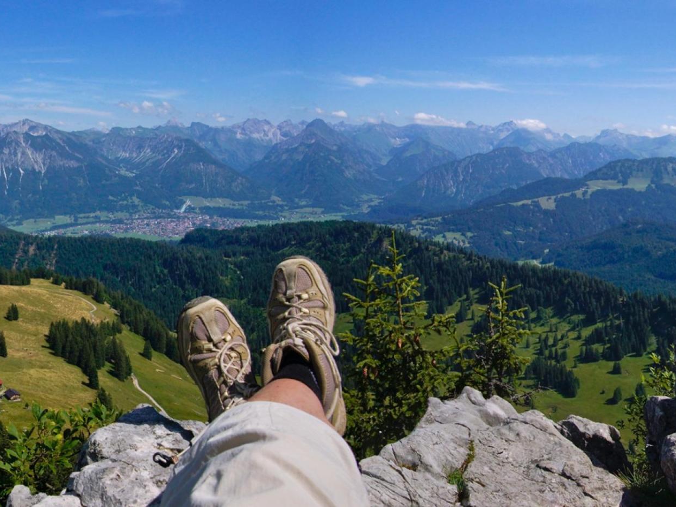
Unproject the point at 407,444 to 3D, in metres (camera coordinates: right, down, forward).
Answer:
(1.04, 2.88, 7.45)

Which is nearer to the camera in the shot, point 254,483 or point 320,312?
point 254,483

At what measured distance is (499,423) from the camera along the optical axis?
9.07 metres

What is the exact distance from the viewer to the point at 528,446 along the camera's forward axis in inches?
299

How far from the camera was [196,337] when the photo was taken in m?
8.70

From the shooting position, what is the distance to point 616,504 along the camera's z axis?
251 inches

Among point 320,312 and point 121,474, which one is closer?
point 121,474

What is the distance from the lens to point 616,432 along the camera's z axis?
830cm

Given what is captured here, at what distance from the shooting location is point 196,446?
3.36m

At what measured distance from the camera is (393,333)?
11.7 meters

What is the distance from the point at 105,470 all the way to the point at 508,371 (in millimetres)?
9635

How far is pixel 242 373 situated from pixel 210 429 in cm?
484

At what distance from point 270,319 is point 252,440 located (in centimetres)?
629

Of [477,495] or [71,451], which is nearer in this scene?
[477,495]

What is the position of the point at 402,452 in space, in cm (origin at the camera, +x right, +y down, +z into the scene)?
(95, 294, 727)

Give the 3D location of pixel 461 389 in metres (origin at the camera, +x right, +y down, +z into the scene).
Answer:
(2.94, 3.26, 11.84)

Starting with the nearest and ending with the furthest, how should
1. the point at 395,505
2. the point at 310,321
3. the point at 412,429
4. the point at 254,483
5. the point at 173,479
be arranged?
the point at 254,483, the point at 173,479, the point at 395,505, the point at 310,321, the point at 412,429

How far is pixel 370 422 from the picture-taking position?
11.4m

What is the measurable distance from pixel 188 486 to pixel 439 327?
10.1m

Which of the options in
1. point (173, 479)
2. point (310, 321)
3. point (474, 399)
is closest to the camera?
point (173, 479)

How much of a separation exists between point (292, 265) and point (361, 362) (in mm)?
3324

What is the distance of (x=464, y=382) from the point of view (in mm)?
12034

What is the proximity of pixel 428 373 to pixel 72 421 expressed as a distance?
748 centimetres
